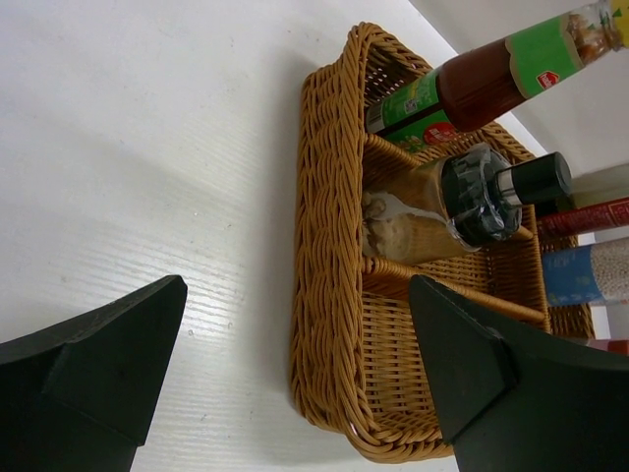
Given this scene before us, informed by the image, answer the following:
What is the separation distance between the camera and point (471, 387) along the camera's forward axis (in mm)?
93

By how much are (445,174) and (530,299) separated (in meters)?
0.232

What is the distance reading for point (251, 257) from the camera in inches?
9.68

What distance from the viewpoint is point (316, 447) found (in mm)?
245

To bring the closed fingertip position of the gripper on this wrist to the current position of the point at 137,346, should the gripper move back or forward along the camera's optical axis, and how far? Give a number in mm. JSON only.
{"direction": "back", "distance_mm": 39}

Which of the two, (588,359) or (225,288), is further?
(225,288)

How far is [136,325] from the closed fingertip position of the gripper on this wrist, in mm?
60

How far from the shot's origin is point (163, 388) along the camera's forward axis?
7.70 inches

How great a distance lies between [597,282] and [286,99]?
0.339 meters

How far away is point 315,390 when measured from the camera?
0.223 m

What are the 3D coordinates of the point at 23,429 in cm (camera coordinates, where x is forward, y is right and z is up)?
(6.8, -5.1, -3.4)

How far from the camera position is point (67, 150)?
192mm

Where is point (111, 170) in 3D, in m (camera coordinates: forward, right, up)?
(0.203, -0.105, 0.038)

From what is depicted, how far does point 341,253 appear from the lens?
0.216 m

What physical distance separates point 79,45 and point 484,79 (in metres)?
0.240

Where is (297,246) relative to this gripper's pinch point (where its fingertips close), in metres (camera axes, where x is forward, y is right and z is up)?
(0.115, -0.002, 0.013)

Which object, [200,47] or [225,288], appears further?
[200,47]

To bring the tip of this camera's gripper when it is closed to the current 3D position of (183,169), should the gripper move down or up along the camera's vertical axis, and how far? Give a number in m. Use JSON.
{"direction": "up", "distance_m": 0.060}

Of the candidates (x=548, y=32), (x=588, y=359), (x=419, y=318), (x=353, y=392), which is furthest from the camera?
(x=548, y=32)

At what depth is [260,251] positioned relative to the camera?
0.252 m

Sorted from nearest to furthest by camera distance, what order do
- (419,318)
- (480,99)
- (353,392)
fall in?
(419,318) → (353,392) → (480,99)

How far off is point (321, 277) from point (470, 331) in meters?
0.146

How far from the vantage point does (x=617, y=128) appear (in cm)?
65.2

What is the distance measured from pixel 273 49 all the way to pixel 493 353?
0.943ft

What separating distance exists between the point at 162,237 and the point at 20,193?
0.222ft

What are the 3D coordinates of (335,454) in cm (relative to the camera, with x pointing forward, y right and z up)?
(25.2, 1.9, -14.1)

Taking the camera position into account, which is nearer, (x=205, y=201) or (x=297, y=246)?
(x=205, y=201)
